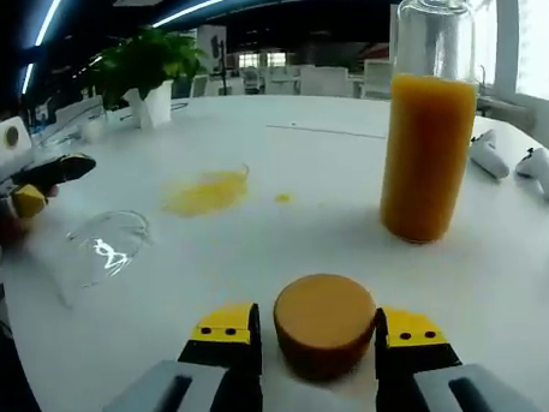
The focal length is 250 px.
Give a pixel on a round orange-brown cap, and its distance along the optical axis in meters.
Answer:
(324, 323), 0.091 meters

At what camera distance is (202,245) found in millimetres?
195

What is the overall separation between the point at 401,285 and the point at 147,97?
0.781m

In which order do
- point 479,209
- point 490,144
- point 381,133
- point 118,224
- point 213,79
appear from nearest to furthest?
point 479,209, point 118,224, point 490,144, point 381,133, point 213,79

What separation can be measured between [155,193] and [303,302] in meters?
0.248

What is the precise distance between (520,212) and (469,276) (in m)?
0.146

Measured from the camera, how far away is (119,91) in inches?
23.09

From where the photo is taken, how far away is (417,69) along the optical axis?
0.121 meters

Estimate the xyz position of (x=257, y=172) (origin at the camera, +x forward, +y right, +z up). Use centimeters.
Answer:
(31.7, -2.1, 4.2)

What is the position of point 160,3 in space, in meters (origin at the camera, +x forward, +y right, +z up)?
(3.219, -2.372, 3.564)

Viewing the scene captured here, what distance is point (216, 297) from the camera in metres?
0.148

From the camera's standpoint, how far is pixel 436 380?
4.9cm

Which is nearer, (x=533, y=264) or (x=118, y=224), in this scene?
(x=533, y=264)

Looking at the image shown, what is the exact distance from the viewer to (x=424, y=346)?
0.066 meters

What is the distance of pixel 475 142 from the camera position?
30.4 cm

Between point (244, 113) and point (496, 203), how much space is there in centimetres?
67.7

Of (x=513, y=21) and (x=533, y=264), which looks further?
(x=513, y=21)

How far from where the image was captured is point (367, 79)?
2.409 m
